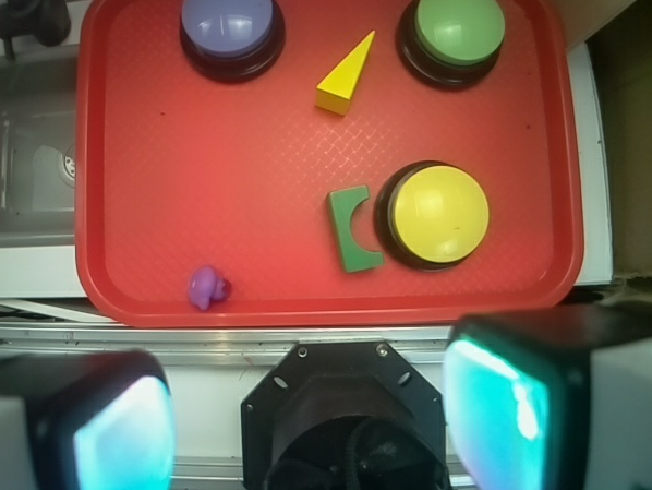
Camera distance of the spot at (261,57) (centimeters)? Approx. 28.0 cm.
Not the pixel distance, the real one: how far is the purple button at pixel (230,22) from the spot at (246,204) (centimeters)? Approx. 13.9 cm.
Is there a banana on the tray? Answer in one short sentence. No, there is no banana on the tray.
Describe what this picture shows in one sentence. A robot gripper is facing a red tray that holds three round buttons, two blocks and a small purple object.
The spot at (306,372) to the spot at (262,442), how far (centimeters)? Approx. 5.8 cm.
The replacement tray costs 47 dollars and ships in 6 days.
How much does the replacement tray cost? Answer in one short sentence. The replacement tray costs 47 dollars.
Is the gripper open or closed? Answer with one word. Open
